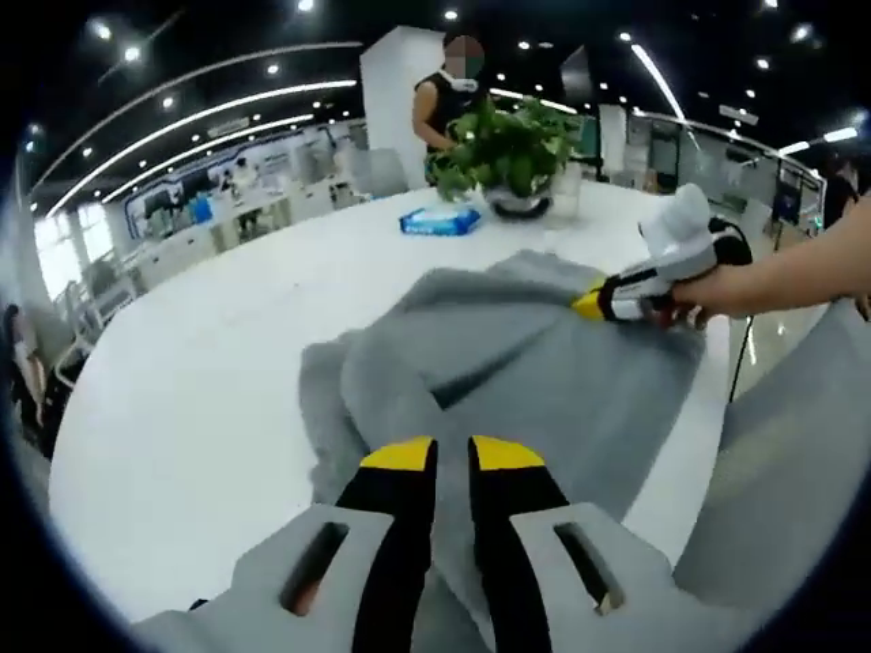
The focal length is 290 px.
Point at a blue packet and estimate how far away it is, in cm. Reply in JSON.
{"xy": [437, 219], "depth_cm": 59.5}
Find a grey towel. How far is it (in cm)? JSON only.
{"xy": [545, 366], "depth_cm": 25.2}
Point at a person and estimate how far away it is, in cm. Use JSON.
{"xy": [456, 97], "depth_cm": 130.1}
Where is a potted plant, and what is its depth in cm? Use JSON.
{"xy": [511, 144], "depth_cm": 54.5}
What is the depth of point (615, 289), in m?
0.271
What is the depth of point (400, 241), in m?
0.592
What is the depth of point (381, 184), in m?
2.140
